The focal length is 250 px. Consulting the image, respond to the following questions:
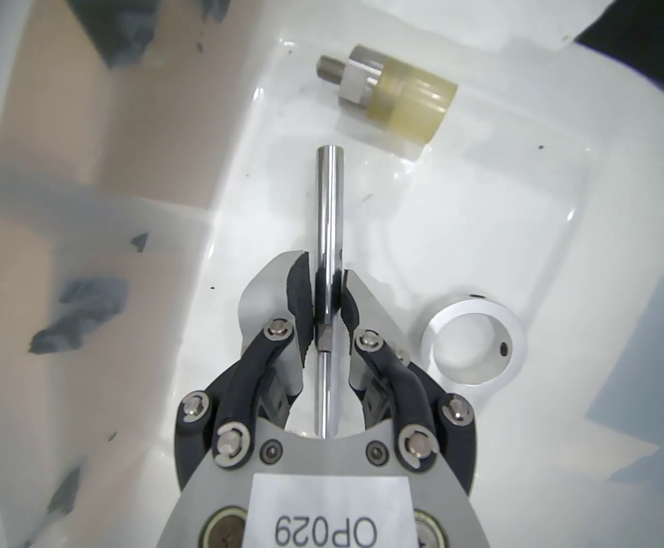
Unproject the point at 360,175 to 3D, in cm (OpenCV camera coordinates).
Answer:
(1.9, -5.1, 12.2)

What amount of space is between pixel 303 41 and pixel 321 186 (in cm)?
7.2

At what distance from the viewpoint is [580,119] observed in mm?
107

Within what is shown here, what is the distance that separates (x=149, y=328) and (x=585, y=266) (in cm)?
22.7

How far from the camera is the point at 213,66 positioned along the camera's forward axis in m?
0.100

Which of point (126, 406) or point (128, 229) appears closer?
point (128, 229)

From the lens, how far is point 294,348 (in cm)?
8.9

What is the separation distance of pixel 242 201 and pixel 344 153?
57mm

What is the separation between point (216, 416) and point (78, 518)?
148 mm

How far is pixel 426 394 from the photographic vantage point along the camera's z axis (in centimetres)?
7.6

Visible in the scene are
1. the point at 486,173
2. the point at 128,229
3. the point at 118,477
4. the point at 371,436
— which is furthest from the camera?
the point at 118,477

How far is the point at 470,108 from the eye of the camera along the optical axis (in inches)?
4.41

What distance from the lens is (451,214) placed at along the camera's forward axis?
0.120 m

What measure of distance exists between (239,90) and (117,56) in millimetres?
64

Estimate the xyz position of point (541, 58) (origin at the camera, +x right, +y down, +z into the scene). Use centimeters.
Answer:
(10.4, -10.5, 10.5)

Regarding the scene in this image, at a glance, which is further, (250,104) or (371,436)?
(250,104)

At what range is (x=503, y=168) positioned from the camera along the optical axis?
11.4cm

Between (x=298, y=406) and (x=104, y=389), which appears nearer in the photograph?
(x=104, y=389)

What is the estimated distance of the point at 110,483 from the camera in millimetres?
135

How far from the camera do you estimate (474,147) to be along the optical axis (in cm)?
11.4

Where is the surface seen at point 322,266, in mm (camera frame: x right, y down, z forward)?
(0, -6, 123)

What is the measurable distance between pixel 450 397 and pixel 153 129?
5.38 inches

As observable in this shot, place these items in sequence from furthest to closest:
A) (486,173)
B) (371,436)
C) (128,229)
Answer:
(486,173) > (128,229) > (371,436)
